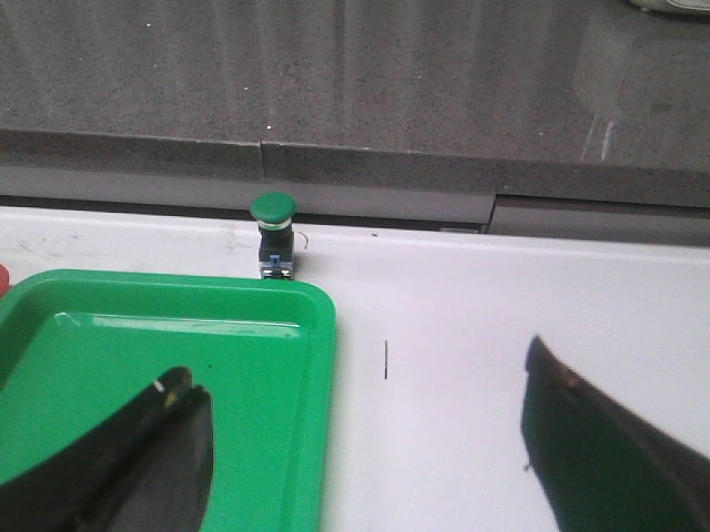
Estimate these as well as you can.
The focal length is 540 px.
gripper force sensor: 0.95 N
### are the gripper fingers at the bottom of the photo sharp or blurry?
blurry

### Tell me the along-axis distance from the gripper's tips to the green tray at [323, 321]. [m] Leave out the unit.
0.283

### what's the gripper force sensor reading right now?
0.95 N

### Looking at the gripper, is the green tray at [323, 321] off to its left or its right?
left

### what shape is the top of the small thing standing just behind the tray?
round, like a disc

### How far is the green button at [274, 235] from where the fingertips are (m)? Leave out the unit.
0.357

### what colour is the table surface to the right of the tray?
the table surface there is white.

